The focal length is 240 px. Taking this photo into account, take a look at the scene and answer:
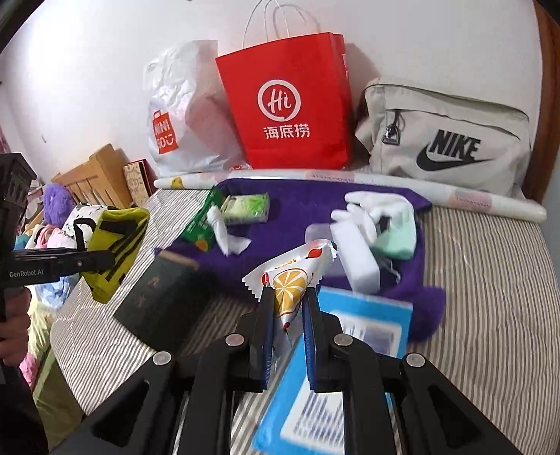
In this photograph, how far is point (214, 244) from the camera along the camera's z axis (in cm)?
36.8

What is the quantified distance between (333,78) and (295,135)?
0.14m

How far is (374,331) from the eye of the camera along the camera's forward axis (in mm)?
166

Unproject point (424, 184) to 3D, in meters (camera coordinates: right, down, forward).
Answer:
(0.231, -0.071, 0.323)

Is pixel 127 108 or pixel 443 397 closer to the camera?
pixel 443 397

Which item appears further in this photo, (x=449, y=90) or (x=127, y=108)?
(x=127, y=108)

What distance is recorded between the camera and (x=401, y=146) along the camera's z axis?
0.34 meters

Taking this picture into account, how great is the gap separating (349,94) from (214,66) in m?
0.29

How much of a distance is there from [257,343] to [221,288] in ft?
0.76

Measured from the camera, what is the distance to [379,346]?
0.512 ft

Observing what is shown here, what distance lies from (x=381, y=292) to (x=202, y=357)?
8.40 inches

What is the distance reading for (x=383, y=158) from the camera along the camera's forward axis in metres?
0.37

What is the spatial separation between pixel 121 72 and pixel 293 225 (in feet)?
2.70

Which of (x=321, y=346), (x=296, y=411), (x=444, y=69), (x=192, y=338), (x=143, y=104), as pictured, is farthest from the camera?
(x=143, y=104)

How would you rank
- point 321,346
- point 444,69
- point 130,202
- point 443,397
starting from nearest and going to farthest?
1. point 443,397
2. point 321,346
3. point 444,69
4. point 130,202

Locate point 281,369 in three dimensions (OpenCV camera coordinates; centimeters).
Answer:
(0.0, 14.7, 21.3)

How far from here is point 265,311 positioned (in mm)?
92

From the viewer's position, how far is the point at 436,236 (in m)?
0.29

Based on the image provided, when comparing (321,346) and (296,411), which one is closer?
(321,346)

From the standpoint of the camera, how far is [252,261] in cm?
32.4

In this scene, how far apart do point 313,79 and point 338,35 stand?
10.8 centimetres

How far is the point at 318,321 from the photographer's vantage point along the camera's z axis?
84 millimetres

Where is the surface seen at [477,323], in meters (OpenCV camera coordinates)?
(0.227, 0.109, 0.184)
